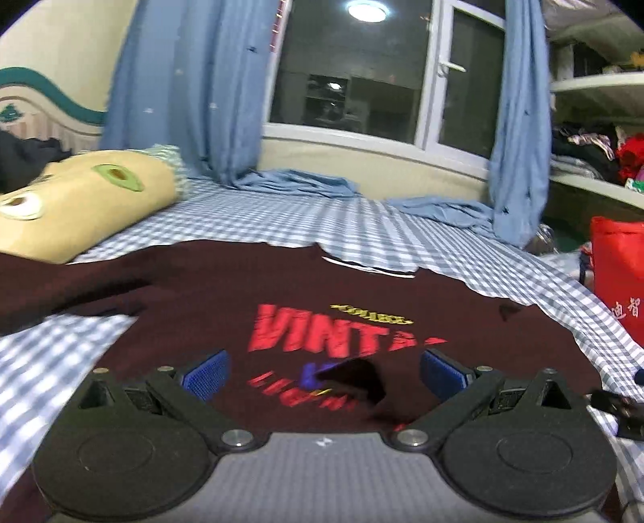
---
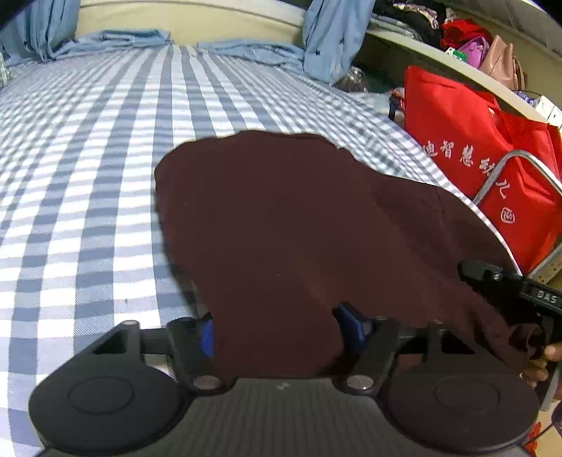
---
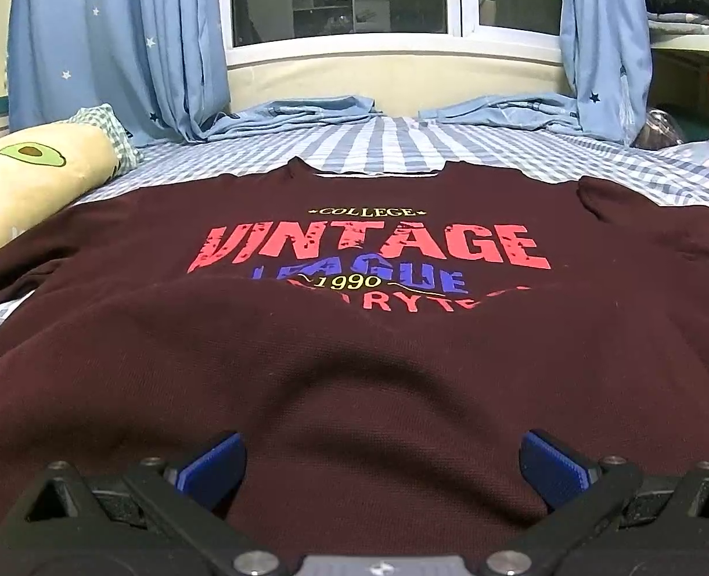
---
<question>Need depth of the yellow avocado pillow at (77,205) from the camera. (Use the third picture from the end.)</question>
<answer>Approximately 0.420 m.</answer>
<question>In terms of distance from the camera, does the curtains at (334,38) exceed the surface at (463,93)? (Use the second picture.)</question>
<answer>yes</answer>
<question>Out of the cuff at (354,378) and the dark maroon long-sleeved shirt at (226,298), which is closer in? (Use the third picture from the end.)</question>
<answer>Closer: the cuff</answer>
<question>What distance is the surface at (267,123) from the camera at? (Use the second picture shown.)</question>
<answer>0.434 m.</answer>
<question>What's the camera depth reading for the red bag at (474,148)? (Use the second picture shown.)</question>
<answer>About 0.482 m from the camera.</answer>
